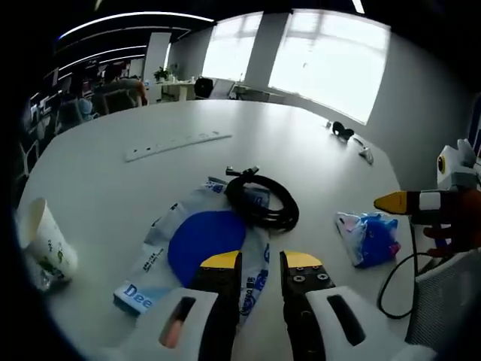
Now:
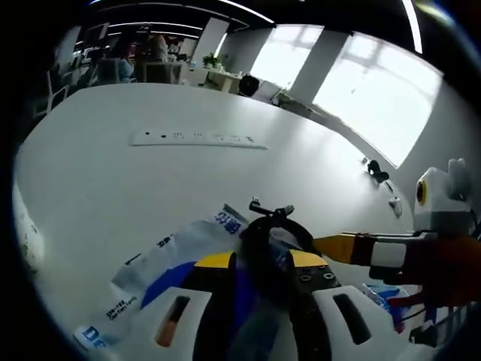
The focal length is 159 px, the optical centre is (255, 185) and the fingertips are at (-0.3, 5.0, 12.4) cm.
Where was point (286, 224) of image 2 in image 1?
[256, 179]
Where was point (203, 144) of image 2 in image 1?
[179, 146]
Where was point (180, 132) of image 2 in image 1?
[159, 143]
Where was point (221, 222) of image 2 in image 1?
[209, 187]
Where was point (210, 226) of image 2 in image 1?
[202, 191]
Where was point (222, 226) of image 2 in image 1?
[210, 189]
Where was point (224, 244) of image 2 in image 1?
[215, 200]
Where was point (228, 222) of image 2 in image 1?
[214, 186]
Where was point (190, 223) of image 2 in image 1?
[188, 192]
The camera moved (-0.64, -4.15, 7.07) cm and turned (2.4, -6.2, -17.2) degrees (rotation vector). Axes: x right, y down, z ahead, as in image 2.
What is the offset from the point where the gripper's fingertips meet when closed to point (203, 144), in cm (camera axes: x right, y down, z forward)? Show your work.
Match in image 1: (179, 146)
Lens distortion: too large to triangulate
Depth ≈ 27.7 cm
Right of the camera ≈ -9.7 cm
Down from the camera ≈ -7.7 cm
Offset = (right, down, depth) - fingertips = (-9.7, -7.7, 27.7) - (-0.3, 5.0, 12.4) = (-9.4, -12.7, 15.3) cm
Would closing now pinch that exact spot? no
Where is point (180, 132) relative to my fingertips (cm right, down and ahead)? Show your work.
Match in image 1: (159, 143)
Lens distortion: too large to triangulate
Depth ≈ 27.7 cm
Right of the camera ≈ -14.8 cm
Down from the camera ≈ -10.4 cm
Offset = (right, down, depth) - fingertips = (-14.8, -10.4, 27.7) - (-0.3, 5.0, 12.4) = (-14.5, -15.4, 15.3) cm
Would closing now pinch that exact spot? no
